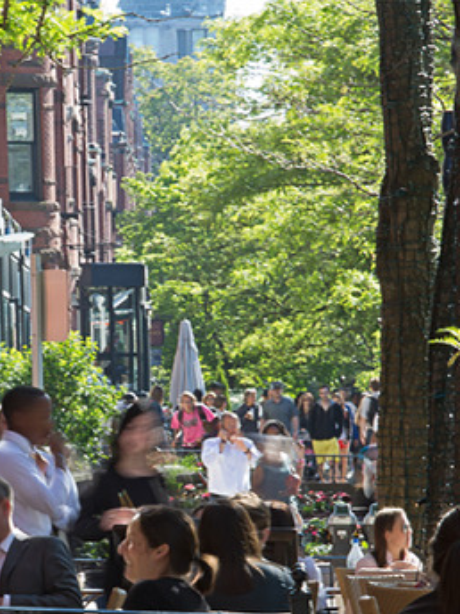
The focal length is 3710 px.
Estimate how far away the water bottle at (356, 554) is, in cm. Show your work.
Edges: (358, 539), (349, 569)
True size ≈ 22.9 cm
Size in pixels = √((358 - 349)² + (569 - 539)²) = 31 px
Depth = focal length · true size / size in pixels = 3710 · 22.9 / 31 = 2740.6 cm
